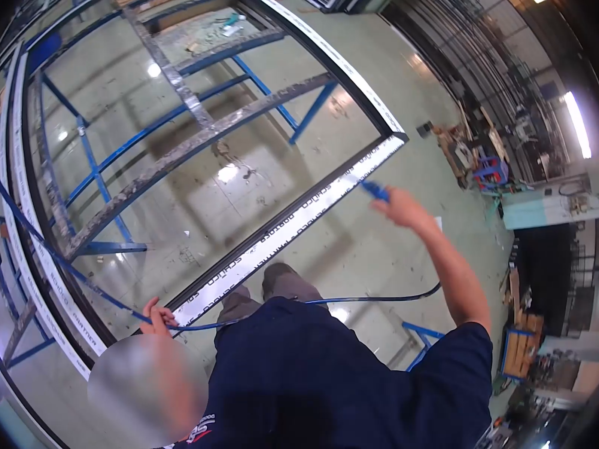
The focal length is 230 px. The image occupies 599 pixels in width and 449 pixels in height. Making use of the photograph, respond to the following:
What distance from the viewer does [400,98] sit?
1858 mm

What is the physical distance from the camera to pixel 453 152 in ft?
6.492

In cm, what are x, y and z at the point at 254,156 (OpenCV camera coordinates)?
(-30.6, -46.0, 149.4)

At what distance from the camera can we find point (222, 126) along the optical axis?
648 mm

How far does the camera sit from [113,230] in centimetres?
103.9

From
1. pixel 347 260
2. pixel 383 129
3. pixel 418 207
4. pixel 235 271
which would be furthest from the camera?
pixel 347 260

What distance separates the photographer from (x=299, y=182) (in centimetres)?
158.0

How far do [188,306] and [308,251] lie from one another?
1.030m

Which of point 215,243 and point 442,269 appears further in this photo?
point 215,243

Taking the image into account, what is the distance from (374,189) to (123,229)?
1286 millimetres

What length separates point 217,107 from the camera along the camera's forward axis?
1.473m

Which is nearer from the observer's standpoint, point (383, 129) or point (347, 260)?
point (383, 129)

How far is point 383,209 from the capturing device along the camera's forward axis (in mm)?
467

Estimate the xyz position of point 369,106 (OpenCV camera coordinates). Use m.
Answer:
(0.276, -0.463, 0.791)

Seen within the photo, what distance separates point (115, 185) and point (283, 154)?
118.0cm

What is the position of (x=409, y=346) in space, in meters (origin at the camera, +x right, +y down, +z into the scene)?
(1.059, 1.166, 1.806)

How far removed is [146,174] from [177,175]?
2.707 feet

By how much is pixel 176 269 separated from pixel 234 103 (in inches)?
49.67

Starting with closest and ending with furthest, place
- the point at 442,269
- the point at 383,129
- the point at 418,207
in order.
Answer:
1. the point at 442,269
2. the point at 418,207
3. the point at 383,129

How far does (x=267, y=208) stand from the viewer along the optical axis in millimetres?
1499

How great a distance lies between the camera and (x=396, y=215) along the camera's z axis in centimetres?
43.4

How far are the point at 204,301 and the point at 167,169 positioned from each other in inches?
15.81
